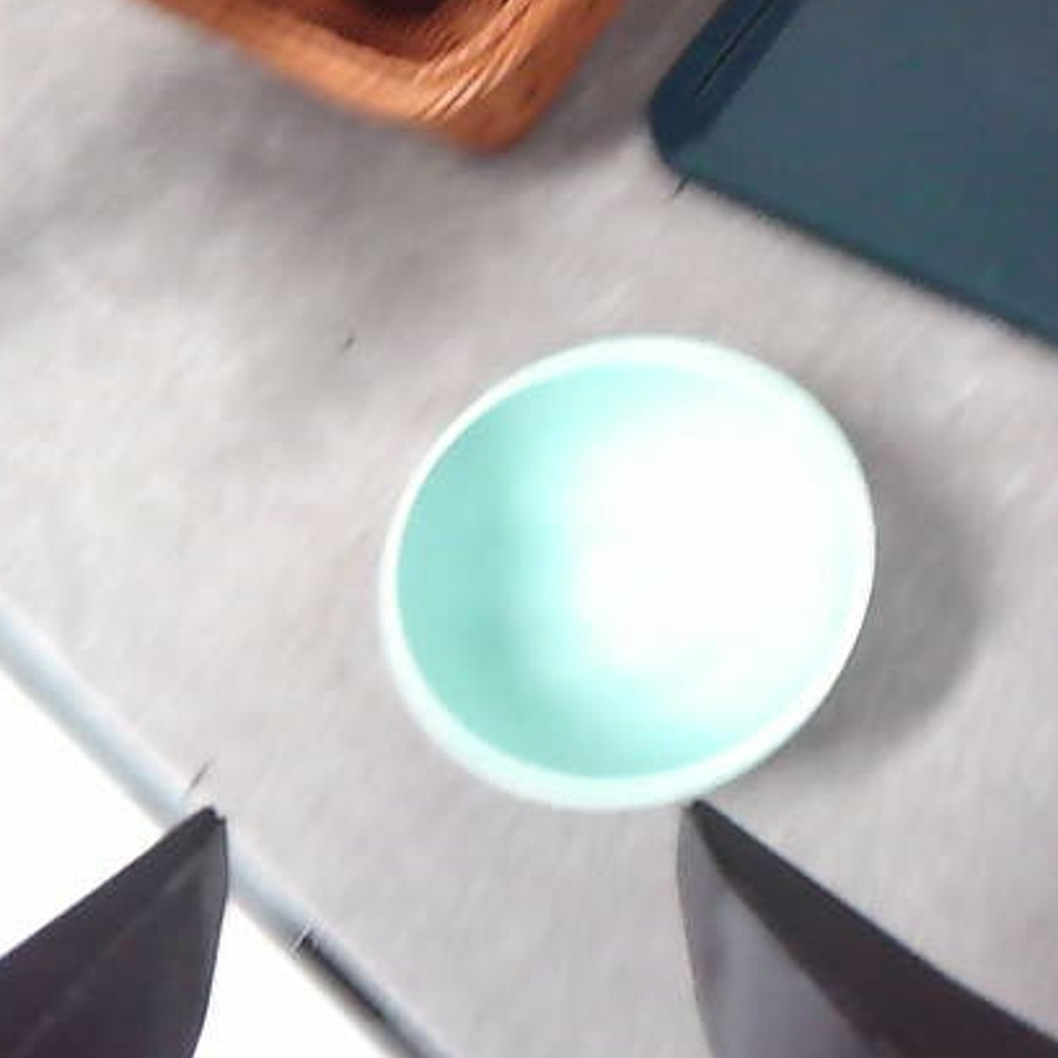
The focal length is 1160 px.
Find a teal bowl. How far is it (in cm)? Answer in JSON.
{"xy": [629, 560], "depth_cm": 34.1}
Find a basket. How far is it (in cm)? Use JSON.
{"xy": [474, 68], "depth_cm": 34.8}
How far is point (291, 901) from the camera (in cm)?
34.1
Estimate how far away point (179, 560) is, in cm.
39.8
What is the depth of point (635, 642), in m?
0.332
